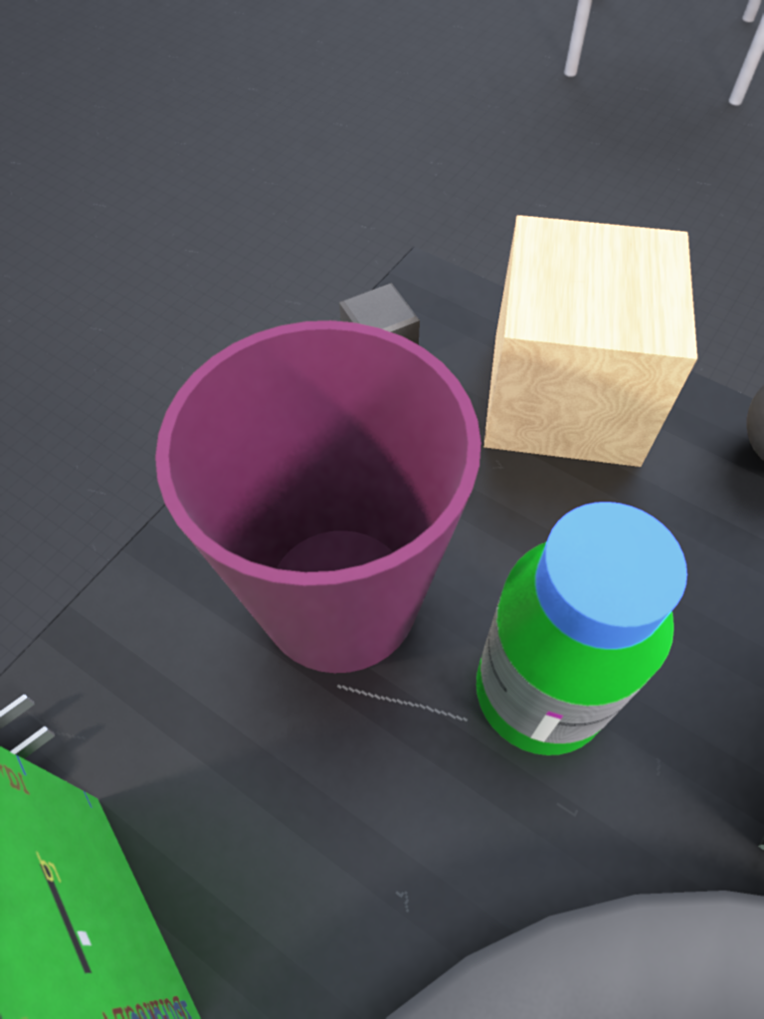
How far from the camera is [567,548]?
0.533 feet

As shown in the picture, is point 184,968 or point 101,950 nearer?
point 101,950

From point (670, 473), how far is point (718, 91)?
1852 mm

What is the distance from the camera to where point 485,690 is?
219 mm

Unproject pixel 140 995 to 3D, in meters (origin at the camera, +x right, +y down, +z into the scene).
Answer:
(-0.052, 0.104, 0.159)

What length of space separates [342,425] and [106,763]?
0.125 m

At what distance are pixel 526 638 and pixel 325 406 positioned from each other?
0.088 m

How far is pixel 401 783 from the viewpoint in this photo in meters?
0.222

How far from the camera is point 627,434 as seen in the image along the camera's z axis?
0.265 meters

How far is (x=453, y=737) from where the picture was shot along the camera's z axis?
22.8 centimetres

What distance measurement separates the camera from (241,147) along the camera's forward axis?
1618 mm

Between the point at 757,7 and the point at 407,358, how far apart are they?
2249 mm

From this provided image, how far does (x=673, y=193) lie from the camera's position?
1530 millimetres

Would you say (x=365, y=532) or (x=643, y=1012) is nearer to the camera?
(x=643, y=1012)

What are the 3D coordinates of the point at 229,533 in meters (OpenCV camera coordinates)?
(-0.044, 0.007, 0.213)

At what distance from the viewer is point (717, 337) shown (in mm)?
1324

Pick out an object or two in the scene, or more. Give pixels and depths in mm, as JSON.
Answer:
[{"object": "cup", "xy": [322, 482], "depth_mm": 240}]

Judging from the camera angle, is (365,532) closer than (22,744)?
No
